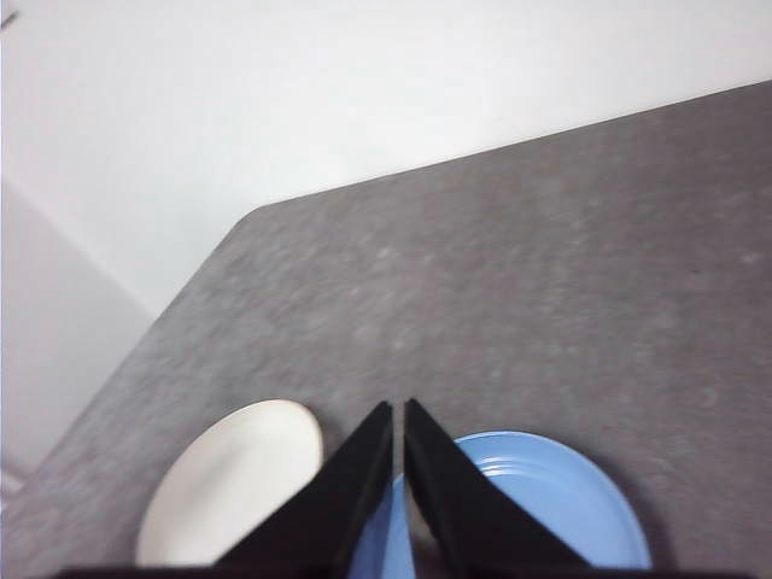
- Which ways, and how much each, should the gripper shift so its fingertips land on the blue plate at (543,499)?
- Head 10.2 cm to the right, 20.2 cm down and 19.6 cm forward.
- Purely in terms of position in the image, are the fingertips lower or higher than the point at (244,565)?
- In the image, the fingertips appear higher than the point at (244,565).
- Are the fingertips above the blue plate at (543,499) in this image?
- Yes.
